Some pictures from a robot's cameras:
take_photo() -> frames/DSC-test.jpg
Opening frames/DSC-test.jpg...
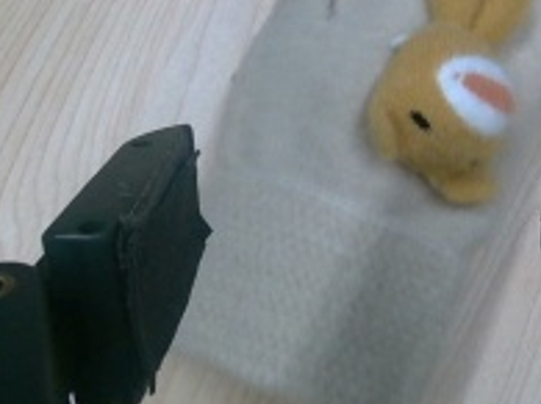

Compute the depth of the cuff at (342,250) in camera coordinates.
The distance from the camera to the cuff at (342,250) comes out to 0.177 metres.
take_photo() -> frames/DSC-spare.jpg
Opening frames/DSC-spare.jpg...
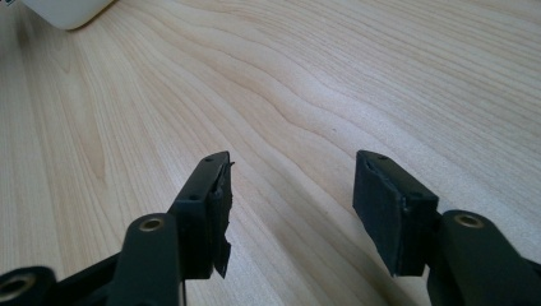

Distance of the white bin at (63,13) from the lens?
Relative to the camera, the white bin at (63,13) sits at a depth of 0.261 metres.
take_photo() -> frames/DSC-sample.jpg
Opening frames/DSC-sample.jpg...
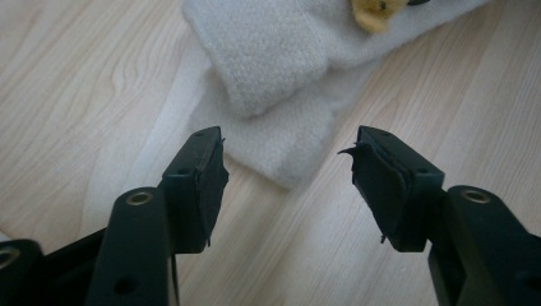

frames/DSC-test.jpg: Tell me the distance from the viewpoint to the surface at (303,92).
Seen from the camera, the surface at (303,92) lies at a depth of 0.188 metres.
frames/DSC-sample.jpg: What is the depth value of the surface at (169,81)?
Seen from the camera, the surface at (169,81) lies at a depth of 0.177 metres.
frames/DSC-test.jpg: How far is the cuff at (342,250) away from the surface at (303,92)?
Measured point to point, the cuff at (342,250) and the surface at (303,92) are 0.051 metres apart.
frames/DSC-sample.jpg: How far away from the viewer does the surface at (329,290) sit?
The camera is separated from the surface at (329,290) by 0.151 metres.
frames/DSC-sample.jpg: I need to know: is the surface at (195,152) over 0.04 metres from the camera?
Yes.
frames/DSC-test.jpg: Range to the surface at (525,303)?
The image puts the surface at (525,303) at a depth of 0.180 metres.
